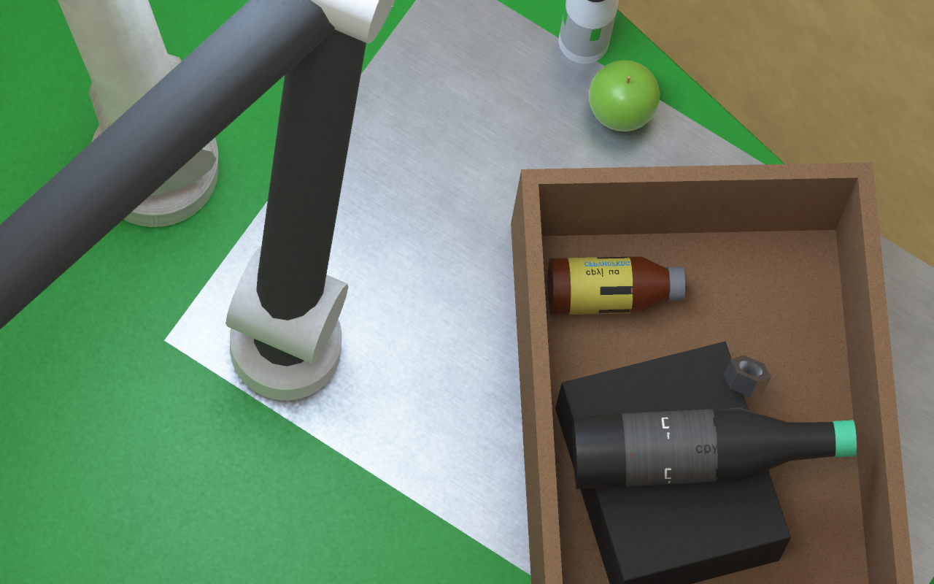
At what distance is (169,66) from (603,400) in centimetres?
45.7

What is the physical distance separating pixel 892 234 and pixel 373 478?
1034mm

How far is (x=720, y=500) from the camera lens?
9.415 ft

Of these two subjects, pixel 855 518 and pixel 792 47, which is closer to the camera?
pixel 855 518

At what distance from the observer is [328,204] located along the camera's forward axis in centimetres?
268.2

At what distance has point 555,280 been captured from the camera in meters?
2.952

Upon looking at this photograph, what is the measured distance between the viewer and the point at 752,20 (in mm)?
3678

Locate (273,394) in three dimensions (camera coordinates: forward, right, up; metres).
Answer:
(2.938, -0.165, -0.087)

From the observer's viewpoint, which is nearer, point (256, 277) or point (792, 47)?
point (256, 277)

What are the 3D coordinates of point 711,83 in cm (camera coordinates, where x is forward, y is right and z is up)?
(387.0, 27.4, 23.3)

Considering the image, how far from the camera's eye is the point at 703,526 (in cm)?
286.1

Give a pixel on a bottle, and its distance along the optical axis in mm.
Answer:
(696, 446), 2820 mm

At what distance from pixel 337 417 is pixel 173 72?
1.898ft

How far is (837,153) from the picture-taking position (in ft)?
12.292

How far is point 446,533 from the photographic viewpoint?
2.919 meters

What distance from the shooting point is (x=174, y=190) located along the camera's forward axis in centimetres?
297.9

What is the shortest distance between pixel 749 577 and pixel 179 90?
0.761 m

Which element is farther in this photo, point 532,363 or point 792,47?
point 792,47
